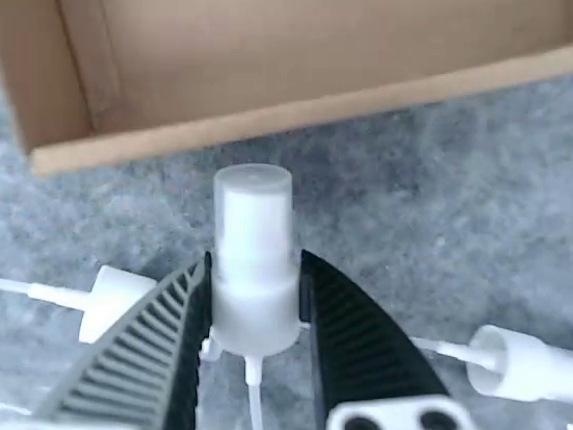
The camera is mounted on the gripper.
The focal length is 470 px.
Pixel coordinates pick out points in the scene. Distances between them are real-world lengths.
How far is the spot at (70, 360) from the spot at (26, 278)? Tell me briefly. Around 29 mm, point to point.
Give me the depth of the spot at (147, 32). Tell me briefly. Estimated at 135 mm.
the depth at the spot at (70, 360)? Tell me briefly. Approximately 146 mm.
Estimate the camera's range to the spot at (26, 278). Tell me briefly. Somewhere near 140 mm.
Depth reading at the spot at (89, 72)? Tell me briefly. Close to 135 mm.
Is the gap between the camera and the spot at (470, 150) smaller than 300 mm? Yes or no? Yes
Depth to the spot at (393, 296), please. Tell me briefly. Estimated at 150 mm.
How far do you reckon the spot at (393, 296) is from the spot at (243, 365)? Answer in a sentence. I get 53 mm.
